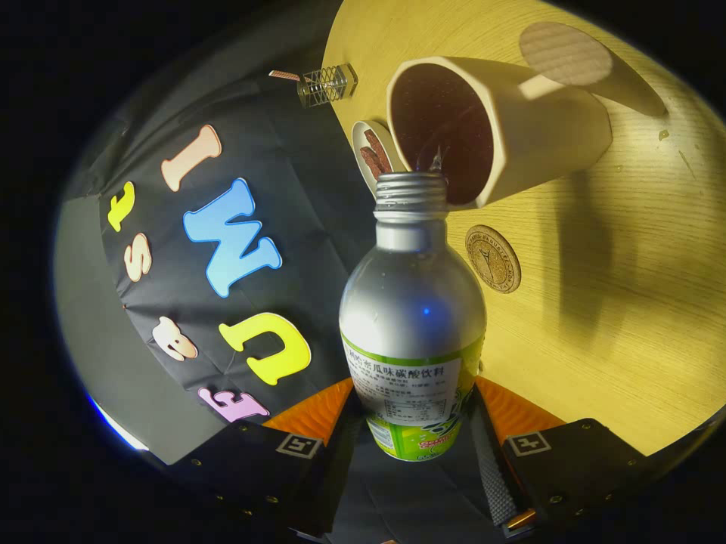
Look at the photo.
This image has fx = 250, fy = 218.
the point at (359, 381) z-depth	0.103 meters
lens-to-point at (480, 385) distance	0.111 meters
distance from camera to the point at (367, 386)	0.100 meters
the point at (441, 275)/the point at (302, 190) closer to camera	the point at (441, 275)
